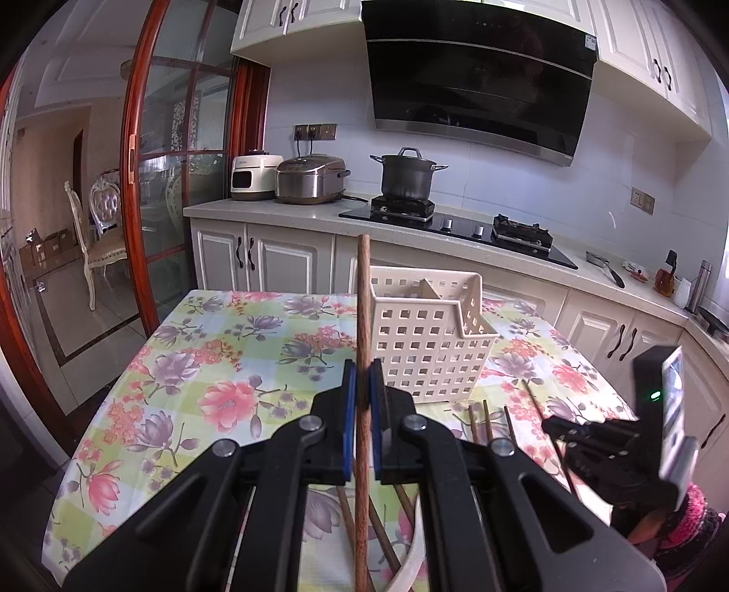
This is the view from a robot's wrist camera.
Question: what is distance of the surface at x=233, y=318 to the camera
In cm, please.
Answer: around 46.4 centimetres

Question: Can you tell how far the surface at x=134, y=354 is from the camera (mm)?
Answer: around 1278 millimetres

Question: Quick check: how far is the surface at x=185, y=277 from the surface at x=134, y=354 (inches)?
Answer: around 24.2 inches

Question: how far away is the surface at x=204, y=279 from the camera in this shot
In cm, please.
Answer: around 119.9 centimetres

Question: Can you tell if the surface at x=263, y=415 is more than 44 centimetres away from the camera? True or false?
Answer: false

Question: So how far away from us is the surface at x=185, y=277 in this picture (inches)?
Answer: around 53.6 inches

